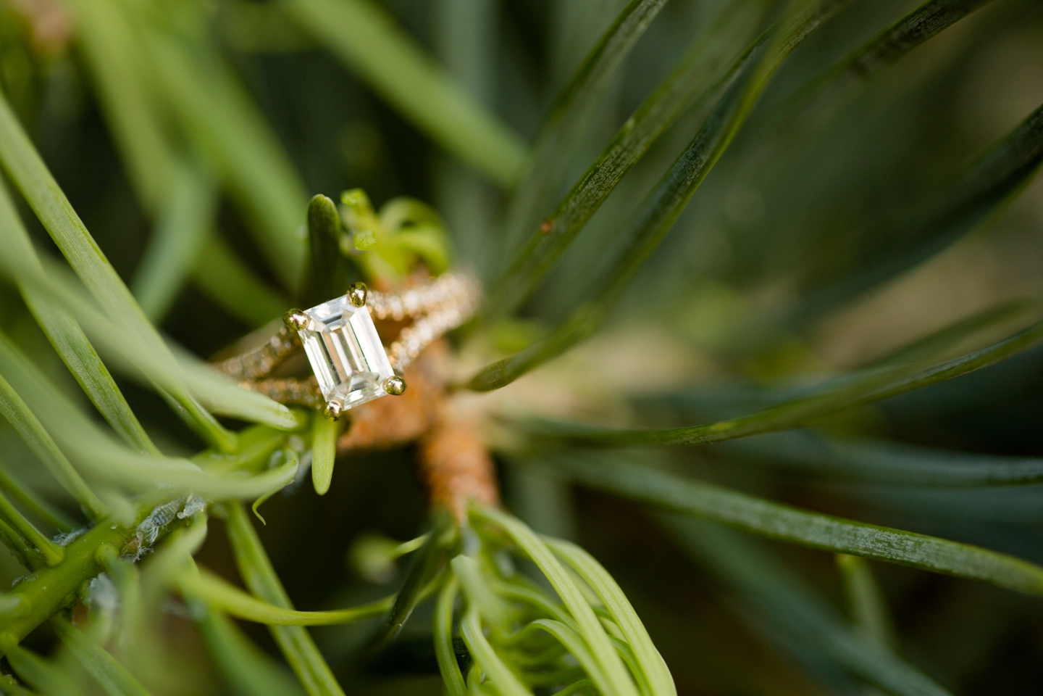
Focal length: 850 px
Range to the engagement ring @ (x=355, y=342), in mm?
61

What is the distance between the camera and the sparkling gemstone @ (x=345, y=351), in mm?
60

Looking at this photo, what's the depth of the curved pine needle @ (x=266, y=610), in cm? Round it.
6

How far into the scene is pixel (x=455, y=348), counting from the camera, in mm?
84

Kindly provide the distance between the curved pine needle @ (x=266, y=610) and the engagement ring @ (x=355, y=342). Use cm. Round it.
2

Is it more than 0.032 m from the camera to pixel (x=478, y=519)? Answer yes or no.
Yes

